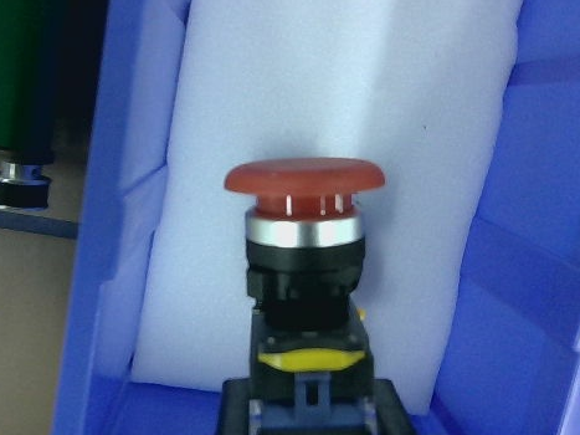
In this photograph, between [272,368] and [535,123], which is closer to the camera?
[272,368]

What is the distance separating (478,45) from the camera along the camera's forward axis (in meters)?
0.323

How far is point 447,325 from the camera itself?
1.146ft

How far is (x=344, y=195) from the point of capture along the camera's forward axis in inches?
5.97

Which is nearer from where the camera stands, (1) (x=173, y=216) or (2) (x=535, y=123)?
(2) (x=535, y=123)

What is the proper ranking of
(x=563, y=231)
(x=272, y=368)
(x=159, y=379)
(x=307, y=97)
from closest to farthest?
(x=272, y=368) < (x=563, y=231) < (x=307, y=97) < (x=159, y=379)

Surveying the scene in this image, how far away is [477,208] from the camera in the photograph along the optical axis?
1.113ft

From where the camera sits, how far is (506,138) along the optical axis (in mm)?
323

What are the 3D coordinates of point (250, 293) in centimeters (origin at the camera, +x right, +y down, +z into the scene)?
(-1.1, 2.1, 16.2)

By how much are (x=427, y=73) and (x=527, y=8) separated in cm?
6.2

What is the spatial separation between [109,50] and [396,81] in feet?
0.572

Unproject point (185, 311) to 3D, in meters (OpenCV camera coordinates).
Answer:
(-0.061, 0.055, 0.335)

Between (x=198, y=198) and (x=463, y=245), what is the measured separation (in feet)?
0.515

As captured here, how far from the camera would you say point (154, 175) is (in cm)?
27.9

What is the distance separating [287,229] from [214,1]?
0.197 meters

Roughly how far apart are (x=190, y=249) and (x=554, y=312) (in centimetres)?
18.8

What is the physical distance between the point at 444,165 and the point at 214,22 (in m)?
0.151

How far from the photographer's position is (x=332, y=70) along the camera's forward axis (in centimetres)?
31.7

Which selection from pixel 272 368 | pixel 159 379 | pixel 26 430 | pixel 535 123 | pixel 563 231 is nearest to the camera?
pixel 272 368

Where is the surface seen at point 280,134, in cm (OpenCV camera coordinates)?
(-0.6, -4.6, 32.2)

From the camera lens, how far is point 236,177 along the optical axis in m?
0.169

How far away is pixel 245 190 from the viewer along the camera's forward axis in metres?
0.156

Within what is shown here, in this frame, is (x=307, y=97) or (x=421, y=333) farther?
(x=421, y=333)
